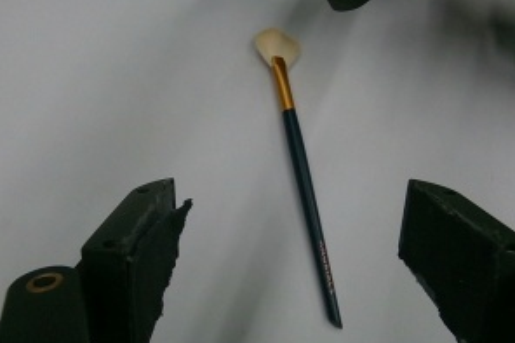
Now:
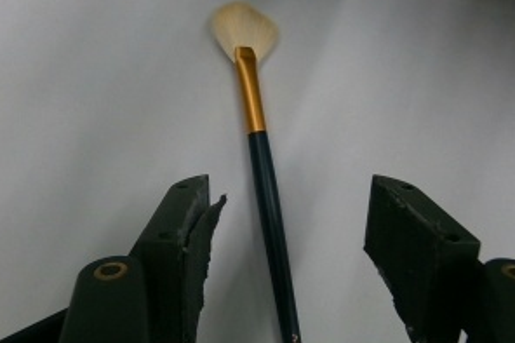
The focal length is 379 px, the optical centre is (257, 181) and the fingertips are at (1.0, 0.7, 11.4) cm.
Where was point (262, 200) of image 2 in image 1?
[299, 175]
